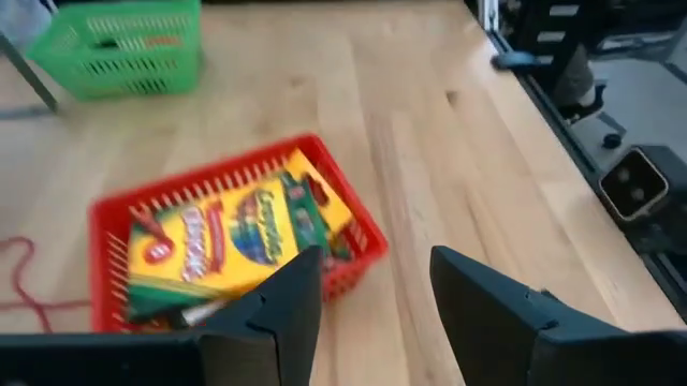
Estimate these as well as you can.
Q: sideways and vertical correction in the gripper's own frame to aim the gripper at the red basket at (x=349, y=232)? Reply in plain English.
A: The gripper should go 0.009 m left and 0.044 m down.
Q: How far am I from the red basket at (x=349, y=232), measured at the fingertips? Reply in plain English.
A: approx 0.118 m
